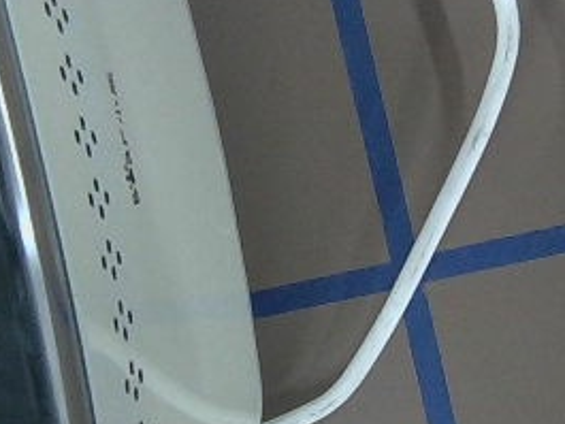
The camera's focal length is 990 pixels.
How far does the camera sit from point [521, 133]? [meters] 0.347
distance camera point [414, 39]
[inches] 13.8
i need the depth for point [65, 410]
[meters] 0.190
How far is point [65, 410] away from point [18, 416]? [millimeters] 8
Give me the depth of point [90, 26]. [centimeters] 23.8
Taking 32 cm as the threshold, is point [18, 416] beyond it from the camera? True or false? false
